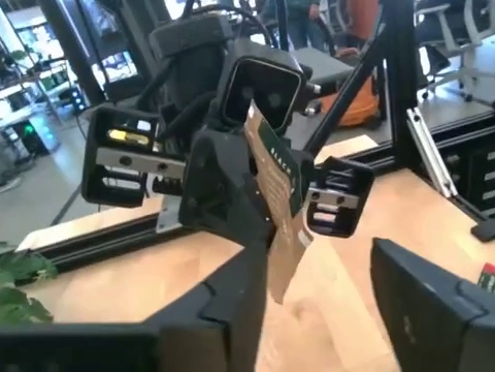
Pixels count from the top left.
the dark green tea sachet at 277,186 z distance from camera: 13.4 cm
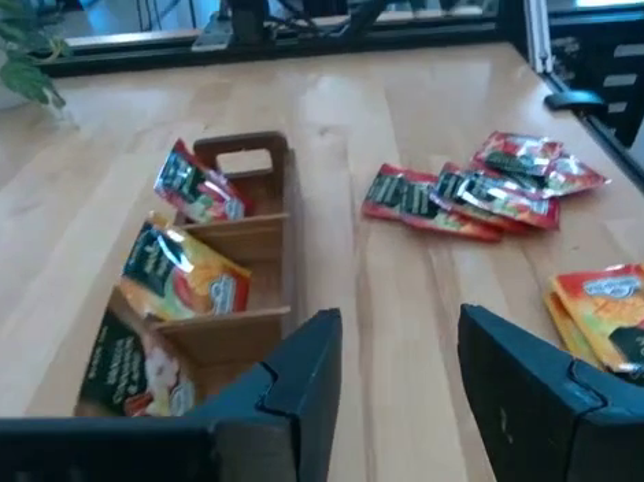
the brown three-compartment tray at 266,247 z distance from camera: 29.1 cm
